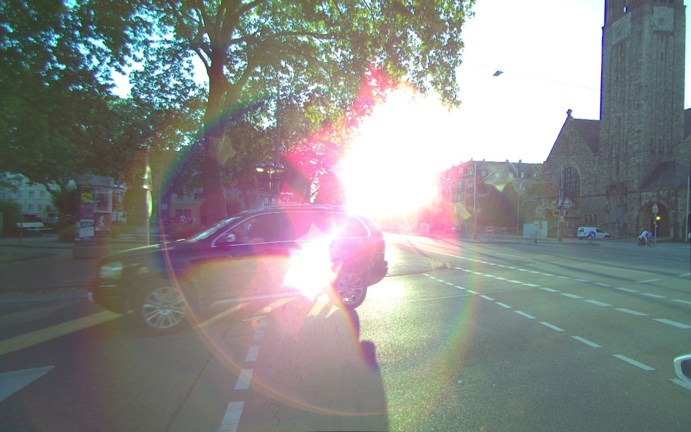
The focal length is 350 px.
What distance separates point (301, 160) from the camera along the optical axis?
50.0 meters

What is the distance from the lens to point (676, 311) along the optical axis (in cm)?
630

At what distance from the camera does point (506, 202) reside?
244ft

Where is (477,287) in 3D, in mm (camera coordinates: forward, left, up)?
(8360, -3053, -1561)

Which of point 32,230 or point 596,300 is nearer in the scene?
point 596,300

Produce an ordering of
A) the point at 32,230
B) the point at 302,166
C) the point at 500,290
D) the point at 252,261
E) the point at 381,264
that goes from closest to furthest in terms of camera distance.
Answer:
the point at 252,261 < the point at 381,264 < the point at 500,290 < the point at 32,230 < the point at 302,166

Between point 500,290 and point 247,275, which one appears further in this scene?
point 500,290

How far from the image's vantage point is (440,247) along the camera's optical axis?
23024 millimetres

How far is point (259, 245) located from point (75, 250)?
407 inches

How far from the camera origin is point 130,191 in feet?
193

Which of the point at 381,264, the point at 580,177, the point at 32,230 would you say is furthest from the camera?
the point at 580,177

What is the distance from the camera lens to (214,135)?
1336 centimetres

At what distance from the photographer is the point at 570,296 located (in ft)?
24.6

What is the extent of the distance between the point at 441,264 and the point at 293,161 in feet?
128

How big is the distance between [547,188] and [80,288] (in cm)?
7564

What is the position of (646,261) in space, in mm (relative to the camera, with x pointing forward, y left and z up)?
(15441, -13000, -1788)

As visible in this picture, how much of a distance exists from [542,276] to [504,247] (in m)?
13.0

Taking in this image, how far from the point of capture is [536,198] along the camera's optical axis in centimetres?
6644

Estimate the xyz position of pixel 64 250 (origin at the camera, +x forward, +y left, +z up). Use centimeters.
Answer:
(1387, 1108, -118)

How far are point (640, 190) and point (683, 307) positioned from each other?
55199mm

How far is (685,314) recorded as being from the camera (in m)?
6.15

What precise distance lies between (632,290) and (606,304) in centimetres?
216

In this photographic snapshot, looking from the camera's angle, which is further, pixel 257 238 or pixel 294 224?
pixel 294 224
